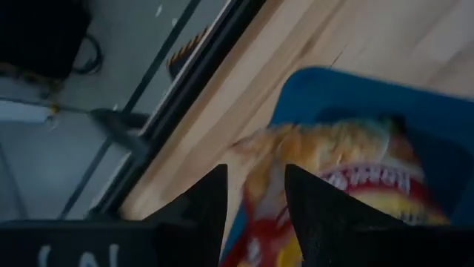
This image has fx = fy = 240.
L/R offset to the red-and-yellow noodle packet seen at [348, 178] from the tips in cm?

4.6 centimetres to the right

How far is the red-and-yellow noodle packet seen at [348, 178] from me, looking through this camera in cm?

12.3 centimetres

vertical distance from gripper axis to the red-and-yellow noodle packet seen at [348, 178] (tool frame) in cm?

0.7 centimetres down

